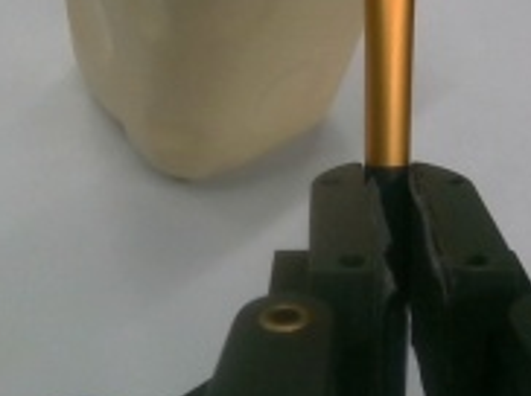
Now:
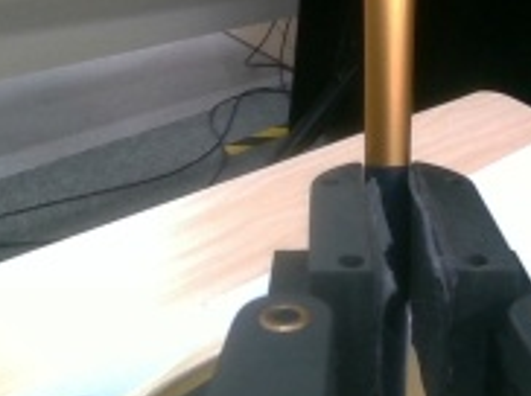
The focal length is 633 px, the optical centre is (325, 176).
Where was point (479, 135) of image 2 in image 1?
out of view
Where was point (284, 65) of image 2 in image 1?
out of view
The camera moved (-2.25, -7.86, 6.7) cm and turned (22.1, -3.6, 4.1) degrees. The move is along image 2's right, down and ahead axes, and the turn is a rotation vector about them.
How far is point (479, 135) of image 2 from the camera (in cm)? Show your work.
In image 1: out of view, so can't triangulate
Estimated depth ≈ 51.9 cm
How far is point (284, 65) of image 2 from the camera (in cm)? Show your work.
In image 1: out of view, so can't triangulate
Estimated depth ≈ 202.4 cm
